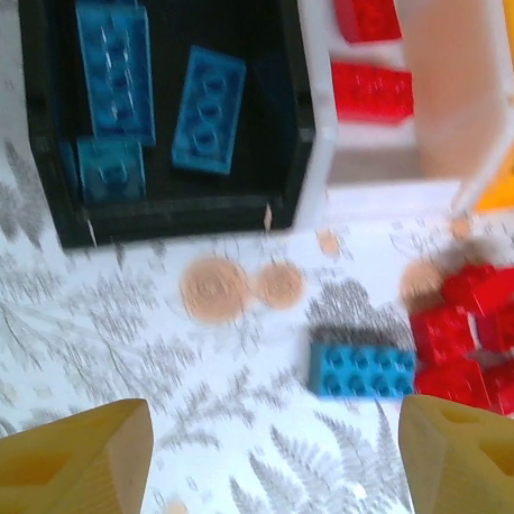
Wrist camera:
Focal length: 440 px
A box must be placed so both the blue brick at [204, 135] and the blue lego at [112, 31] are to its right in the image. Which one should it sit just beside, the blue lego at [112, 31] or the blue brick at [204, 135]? the blue lego
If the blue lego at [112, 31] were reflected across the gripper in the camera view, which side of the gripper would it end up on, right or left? right
